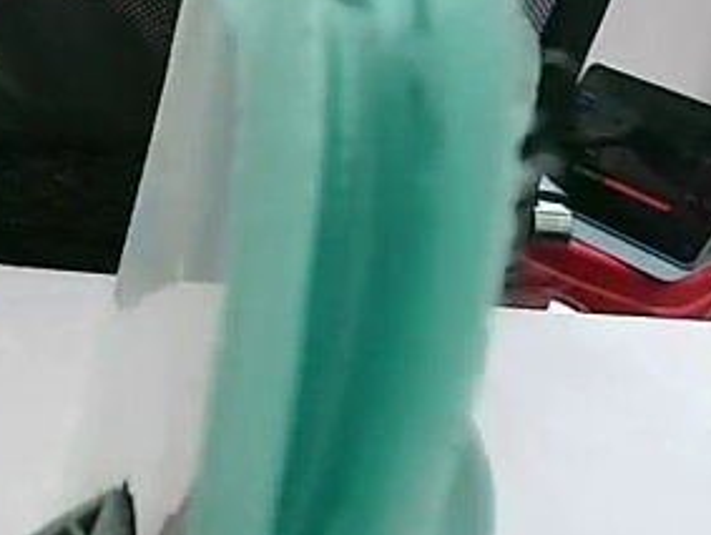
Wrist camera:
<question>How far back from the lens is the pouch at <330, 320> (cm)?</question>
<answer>9.2</answer>
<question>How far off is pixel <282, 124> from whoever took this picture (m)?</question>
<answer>0.090</answer>
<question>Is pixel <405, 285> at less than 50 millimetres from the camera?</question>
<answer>Nope.</answer>
